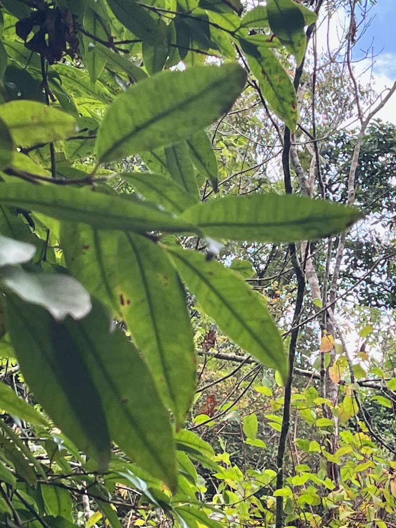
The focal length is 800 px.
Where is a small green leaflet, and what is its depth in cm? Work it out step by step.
Pixel: (269, 218)
Opposite edges: (179, 216), (361, 216)
Size in the image = 361 − 179 = 182 px
Actual size ≈ 10.0 cm
Distance = focal length × actual size / size in the image = 800 × 10.0 / 182 = 44.0 cm
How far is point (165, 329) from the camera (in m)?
0.528
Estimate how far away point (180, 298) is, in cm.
52.3
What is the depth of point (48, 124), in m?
0.484
